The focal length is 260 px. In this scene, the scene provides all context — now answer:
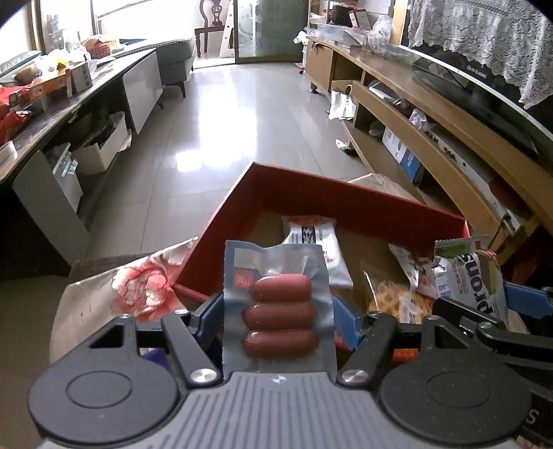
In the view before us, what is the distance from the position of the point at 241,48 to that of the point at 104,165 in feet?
6.866

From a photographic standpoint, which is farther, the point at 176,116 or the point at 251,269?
the point at 176,116

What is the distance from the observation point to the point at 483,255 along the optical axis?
0.130 m

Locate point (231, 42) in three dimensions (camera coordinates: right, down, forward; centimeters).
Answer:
(-49.0, -204.9, 206.4)

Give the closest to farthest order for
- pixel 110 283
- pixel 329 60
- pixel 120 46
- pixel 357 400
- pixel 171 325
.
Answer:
1. pixel 357 400
2. pixel 171 325
3. pixel 110 283
4. pixel 329 60
5. pixel 120 46

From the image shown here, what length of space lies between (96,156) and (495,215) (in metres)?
0.961

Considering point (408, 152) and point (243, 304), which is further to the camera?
point (408, 152)

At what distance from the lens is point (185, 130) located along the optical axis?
1.069m

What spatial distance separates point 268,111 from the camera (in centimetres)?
121.4

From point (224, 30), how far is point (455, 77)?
8.255ft

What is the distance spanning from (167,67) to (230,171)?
0.946 m

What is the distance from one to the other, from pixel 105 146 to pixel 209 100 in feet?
2.908

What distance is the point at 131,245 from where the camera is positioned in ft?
2.070

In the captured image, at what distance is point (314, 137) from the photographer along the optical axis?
1029mm

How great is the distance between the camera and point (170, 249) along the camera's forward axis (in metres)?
0.296

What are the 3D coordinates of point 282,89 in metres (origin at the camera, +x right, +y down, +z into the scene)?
(0.030, -0.968, 1.468)

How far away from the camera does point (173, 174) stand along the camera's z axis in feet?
2.755

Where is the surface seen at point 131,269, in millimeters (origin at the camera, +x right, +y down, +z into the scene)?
(-177, 36, 275)

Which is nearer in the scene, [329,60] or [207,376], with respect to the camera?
[207,376]

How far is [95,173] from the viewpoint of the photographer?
63.9 cm

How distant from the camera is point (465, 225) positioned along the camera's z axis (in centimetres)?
24.5

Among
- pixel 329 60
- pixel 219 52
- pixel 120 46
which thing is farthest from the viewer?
pixel 219 52

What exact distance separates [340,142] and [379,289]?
89.1 cm
